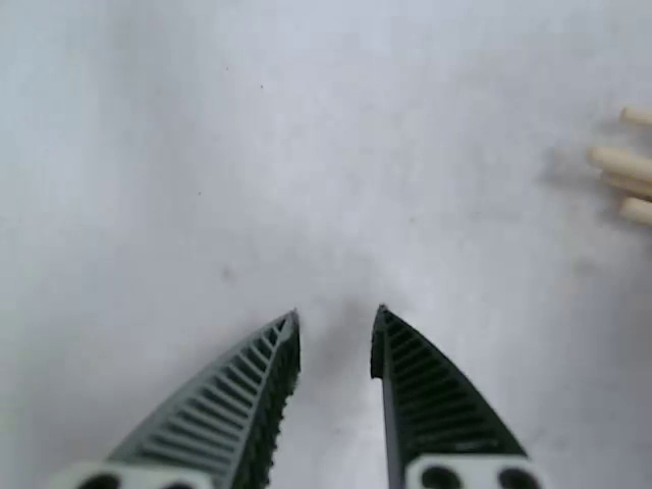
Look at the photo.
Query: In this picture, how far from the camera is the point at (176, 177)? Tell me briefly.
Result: The estimated depth of the point at (176, 177) from the camera is 17.5 cm.
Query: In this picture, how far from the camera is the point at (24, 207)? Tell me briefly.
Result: The estimated depth of the point at (24, 207) from the camera is 18.8 cm.
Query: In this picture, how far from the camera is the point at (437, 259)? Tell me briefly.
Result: The estimated depth of the point at (437, 259) from the camera is 15.3 cm.
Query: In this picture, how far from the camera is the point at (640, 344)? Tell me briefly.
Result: The estimated depth of the point at (640, 344) from the camera is 13.9 cm.
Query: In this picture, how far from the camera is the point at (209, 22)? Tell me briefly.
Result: The estimated depth of the point at (209, 22) from the camera is 17.1 cm.
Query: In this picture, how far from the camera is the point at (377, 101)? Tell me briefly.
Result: The estimated depth of the point at (377, 101) from the camera is 15.8 cm.
